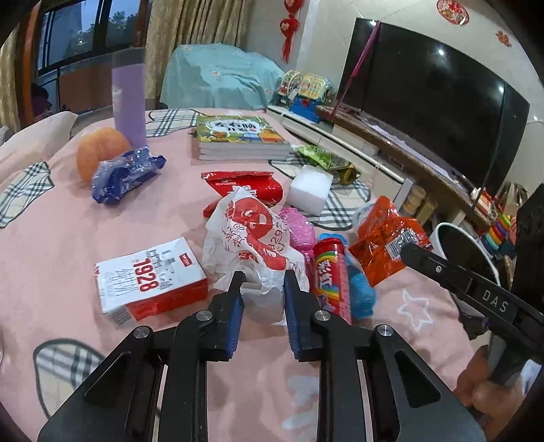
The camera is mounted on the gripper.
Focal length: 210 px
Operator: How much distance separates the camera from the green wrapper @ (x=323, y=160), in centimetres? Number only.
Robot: 34.3
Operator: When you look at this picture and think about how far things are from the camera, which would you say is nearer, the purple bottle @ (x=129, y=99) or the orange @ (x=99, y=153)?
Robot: orange
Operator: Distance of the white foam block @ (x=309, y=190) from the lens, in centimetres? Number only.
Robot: 24.8
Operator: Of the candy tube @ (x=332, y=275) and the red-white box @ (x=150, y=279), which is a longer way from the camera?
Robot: candy tube
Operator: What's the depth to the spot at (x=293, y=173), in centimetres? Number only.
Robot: 32.9
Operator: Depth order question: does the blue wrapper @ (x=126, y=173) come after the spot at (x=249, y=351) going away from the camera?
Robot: yep
